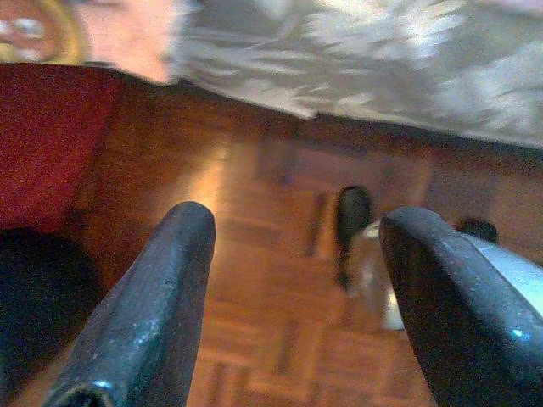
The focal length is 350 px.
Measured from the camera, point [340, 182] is 65.3 centimetres away.
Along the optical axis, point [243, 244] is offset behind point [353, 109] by 29.3 centimetres.
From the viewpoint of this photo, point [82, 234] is 73.4 centimetres away.
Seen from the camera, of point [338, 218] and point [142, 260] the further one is point [338, 218].
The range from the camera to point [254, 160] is 64.9 centimetres.
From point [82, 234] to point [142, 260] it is 77.1 centimetres.
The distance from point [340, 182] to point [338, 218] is 6.8 centimetres.
